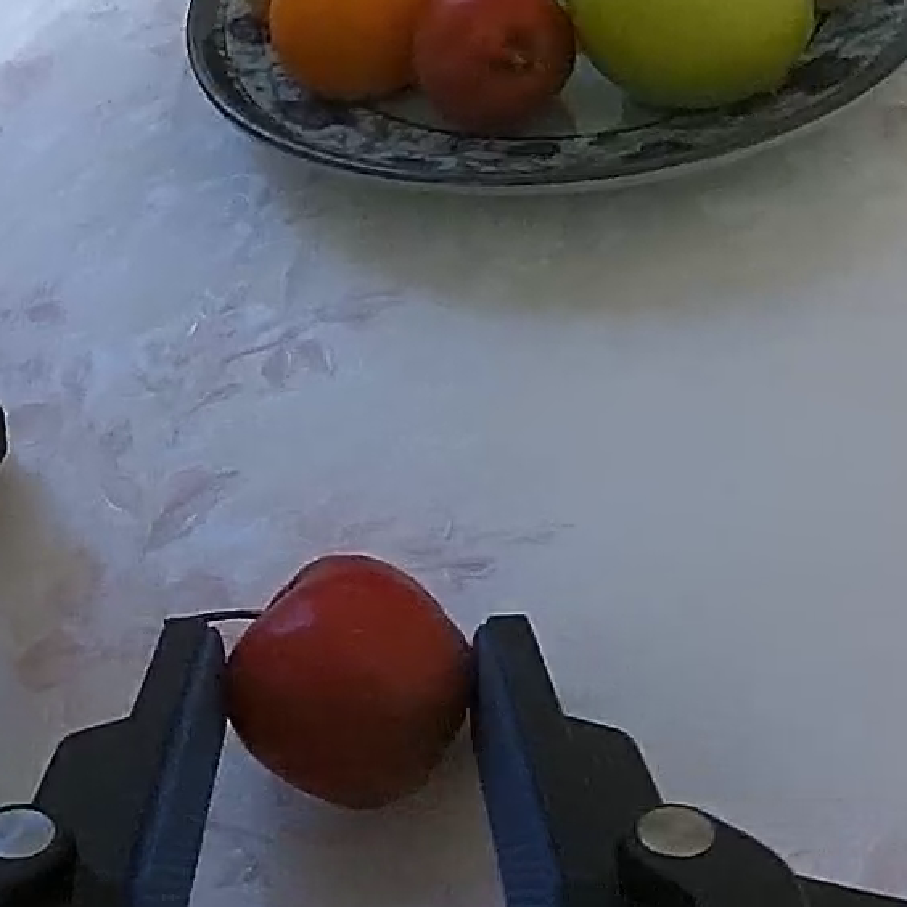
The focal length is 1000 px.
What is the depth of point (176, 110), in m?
0.231
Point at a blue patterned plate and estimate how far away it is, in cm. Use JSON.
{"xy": [595, 135], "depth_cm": 17.6}
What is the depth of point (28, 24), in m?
0.289
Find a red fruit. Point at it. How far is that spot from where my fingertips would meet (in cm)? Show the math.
Where the fingertips would meet: pixel (361, 666), depth ≈ 12.9 cm
Red fruit: pixel (346, 687), depth ≈ 10.8 cm
Forward = object depth - fingertip depth = 10.8 - 12.9 = -2.1 cm
Right of the fingertips ≈ -0.2 cm
Down from the fingertips ≈ -0.4 cm
Total distance = √(forward² + right² + down²) = √((-2.1)² + (-0.2)² + (-0.4)²) = 2.1 cm
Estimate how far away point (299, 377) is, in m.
0.172
